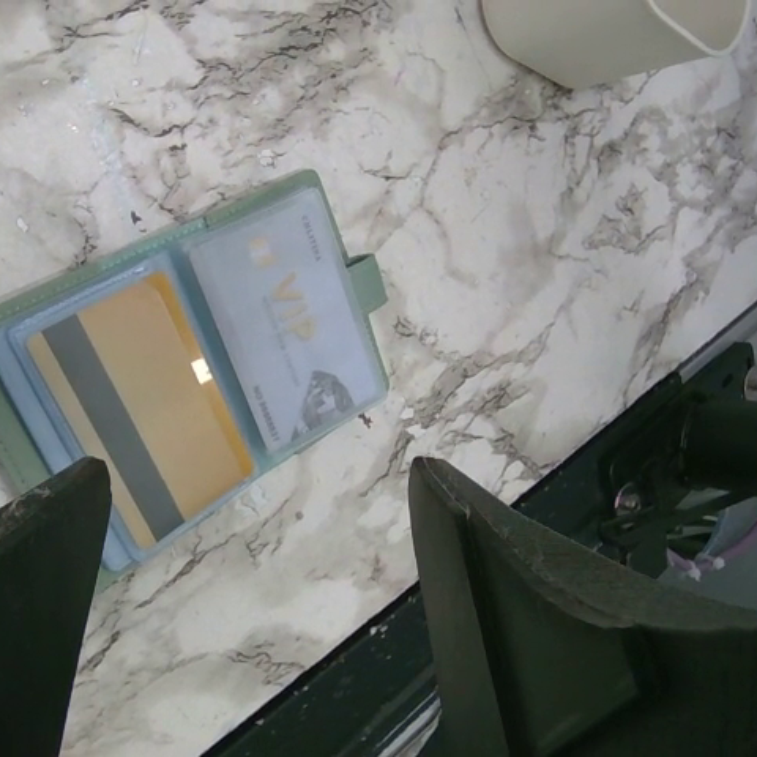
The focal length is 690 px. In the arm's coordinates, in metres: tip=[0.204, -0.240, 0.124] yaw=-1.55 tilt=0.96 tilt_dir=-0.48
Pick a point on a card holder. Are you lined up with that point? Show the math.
Card holder: pixel (188, 347)
Going straight down, the gripper lands at: (107, 426)
Error right in the image ≈ 0.031 m
Error up in the image ≈ 0.026 m
Image right, in the arm's axes = (cos(yaw), sin(yaw)) = (cos(-1.55), sin(-1.55)) = (0.021, -1.000)
Image up, in the arm's axes = (-sin(yaw), cos(yaw)) = (1.000, 0.021)
Move = error right × image right + error up × image up = 0.031 × (0.021, -1.000) + 0.026 × (1.000, 0.021) = (0.027, -0.030) m
Goal = tip + move = (0.204, -0.240) + (0.027, -0.030) = (0.231, -0.270) m
Length of the move = √(0.027² + (-0.030)²) = 0.040 m
Lined up (within 0.02 m)? 0.040 ≥ 0.02, so no
